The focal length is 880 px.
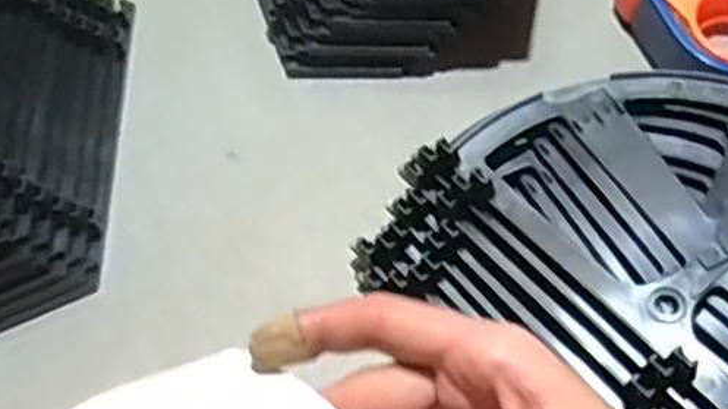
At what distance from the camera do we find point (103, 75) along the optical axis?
69.8 centimetres

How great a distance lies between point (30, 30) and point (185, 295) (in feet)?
0.784

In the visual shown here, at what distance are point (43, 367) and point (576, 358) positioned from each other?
33.8cm

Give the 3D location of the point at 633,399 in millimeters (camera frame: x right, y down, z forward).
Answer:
(147, 106, 472)

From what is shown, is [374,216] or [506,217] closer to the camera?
[506,217]

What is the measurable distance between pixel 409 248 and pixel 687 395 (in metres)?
0.197

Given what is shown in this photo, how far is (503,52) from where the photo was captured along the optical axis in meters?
0.674

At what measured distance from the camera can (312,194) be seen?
641mm

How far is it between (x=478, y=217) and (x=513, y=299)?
0.182 feet

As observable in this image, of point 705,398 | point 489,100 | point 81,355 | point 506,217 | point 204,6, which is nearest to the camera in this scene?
point 705,398

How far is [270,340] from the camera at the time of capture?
32.2 centimetres

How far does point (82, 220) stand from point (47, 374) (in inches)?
4.04

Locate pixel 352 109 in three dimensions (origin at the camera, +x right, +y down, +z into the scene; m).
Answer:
(-0.008, -0.073, 0.676)

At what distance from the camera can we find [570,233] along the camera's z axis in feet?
1.804

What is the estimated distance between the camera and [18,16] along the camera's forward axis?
0.673 meters

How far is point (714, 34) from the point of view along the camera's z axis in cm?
65.4

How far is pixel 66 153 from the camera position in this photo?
2.127 feet

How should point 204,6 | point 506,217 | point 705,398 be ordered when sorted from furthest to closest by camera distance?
point 204,6 > point 506,217 > point 705,398

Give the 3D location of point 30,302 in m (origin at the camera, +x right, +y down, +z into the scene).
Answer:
(-0.218, 0.064, 0.603)

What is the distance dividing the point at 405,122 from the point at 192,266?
7.33 inches

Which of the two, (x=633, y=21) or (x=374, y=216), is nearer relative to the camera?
(x=374, y=216)

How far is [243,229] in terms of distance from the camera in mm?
627

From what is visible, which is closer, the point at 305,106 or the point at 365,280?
the point at 365,280
